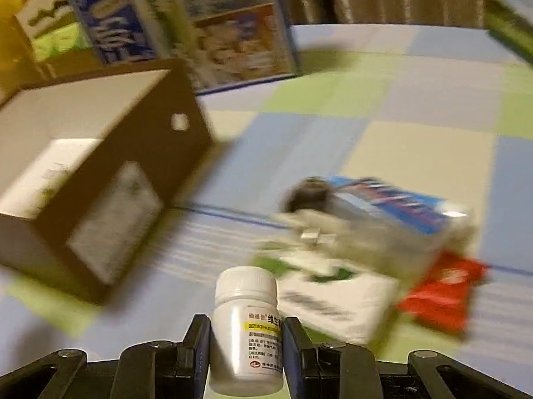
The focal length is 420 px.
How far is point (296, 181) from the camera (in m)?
0.41
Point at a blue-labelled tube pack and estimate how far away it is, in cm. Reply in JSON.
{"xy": [397, 202], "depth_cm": 28.2}
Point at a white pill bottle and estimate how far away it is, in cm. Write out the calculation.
Position in the image: (246, 330)
Edges: (212, 330), (280, 332)
Apparent size = sqrt((280 - 212)^2 + (332 - 330)^2) = 68 px
Real size: about 2.1 cm
Distance = focal length * real size / apparent size = 420 * 2.1 / 68 = 13.0 cm
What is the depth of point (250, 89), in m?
0.57
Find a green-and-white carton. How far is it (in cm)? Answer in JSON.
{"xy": [331, 291], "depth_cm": 27.9}
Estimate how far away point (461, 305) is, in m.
0.25
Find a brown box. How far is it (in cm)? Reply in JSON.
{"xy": [113, 198], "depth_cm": 36.3}
